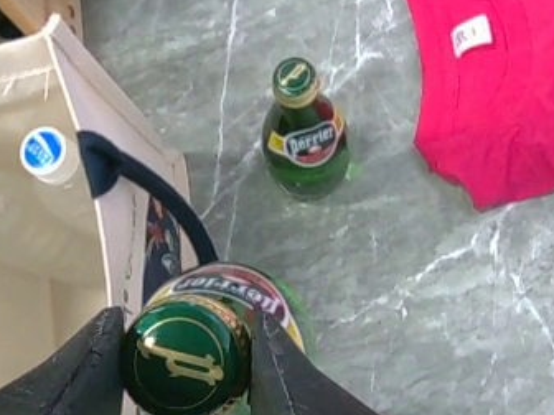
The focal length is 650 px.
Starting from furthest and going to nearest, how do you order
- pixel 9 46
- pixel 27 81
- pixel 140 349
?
pixel 27 81, pixel 9 46, pixel 140 349

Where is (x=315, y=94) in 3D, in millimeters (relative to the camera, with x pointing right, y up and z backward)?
(22, 68, -404)

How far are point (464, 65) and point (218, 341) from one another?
501 millimetres

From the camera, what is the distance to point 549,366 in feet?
1.71

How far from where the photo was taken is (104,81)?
1.310 feet

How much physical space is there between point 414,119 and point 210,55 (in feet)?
0.64

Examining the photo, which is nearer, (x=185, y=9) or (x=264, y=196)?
(x=264, y=196)

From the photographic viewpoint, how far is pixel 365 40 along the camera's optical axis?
0.60m

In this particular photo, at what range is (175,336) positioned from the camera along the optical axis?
124 mm

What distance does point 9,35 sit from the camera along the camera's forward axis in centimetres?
62.6

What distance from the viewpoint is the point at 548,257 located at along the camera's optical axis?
1.773 feet

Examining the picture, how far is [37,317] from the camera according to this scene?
21.42 inches

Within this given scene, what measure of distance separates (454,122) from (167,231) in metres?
0.27

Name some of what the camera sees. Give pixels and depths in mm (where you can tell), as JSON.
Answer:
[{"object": "green bottle", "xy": [188, 359], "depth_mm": 106}, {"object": "navy handle", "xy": [164, 190]}]

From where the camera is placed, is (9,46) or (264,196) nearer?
(9,46)

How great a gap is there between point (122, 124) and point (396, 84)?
26.8cm

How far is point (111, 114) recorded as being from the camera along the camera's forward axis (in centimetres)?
40.1

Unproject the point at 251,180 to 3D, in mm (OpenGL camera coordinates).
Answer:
(-24, 24, -581)
